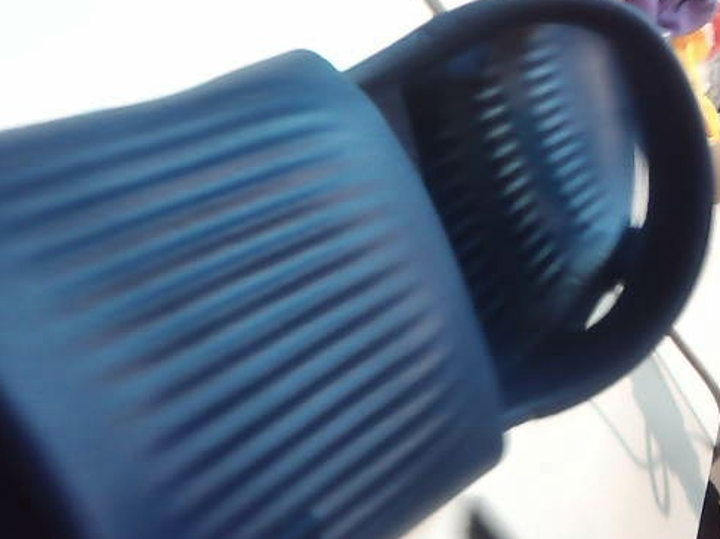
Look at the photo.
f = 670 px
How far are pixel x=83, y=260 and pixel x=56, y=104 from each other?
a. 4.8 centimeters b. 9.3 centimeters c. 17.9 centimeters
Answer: b. 9.3 centimeters
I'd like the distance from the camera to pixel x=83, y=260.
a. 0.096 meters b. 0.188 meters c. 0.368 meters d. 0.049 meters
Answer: a. 0.096 meters
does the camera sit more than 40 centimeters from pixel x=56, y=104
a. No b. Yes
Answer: a. No
